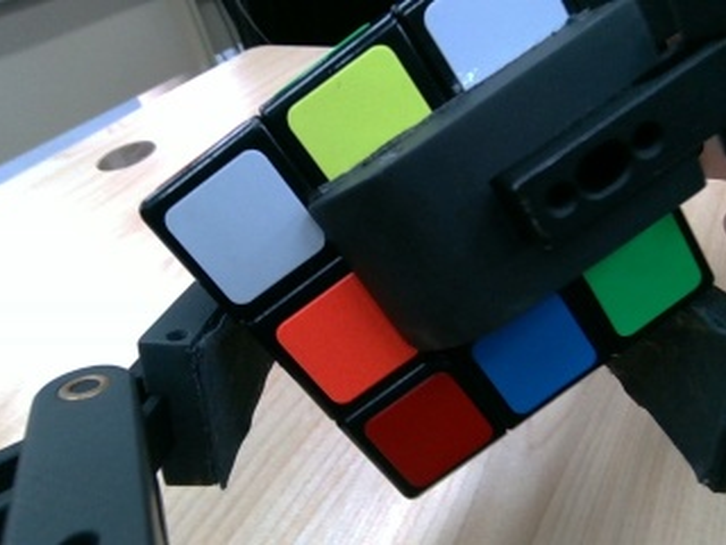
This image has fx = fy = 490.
Along the viewing direction, how far away is the surface at x=656, y=169 in cm? Tell me briefly.
Depth: 6.3 cm.
how far is it the surface at x=146, y=21 to the surface at x=656, y=169
(Unit: cm) Tell me briefly.
It's about 184.8 cm.
Which is more close to camera, the surface at x=600, y=332 or the surface at x=572, y=437? Tell me briefly.
Should be the surface at x=600, y=332.
Please report the distance between the lens and the surface at x=439, y=214. (Unit: cm) Tell me briefly.
Maybe 6.4 cm.
what depth is the surface at x=391, y=121 at
(Unit: cm) Tell me briefly.
6.4 cm.
Quick one: the surface at x=146, y=21 or the cube at x=364, y=330, which is farther out from the camera? Tell me briefly.
I think the surface at x=146, y=21.
From this vantage point, how far off is the surface at x=516, y=412 in cm? Tell me briefly.
It's 8.5 cm away.
In the actual world, the surface at x=391, y=121 is how far from the cube at x=364, y=330 in cm? Tell me briefly.
It's about 2.8 cm.
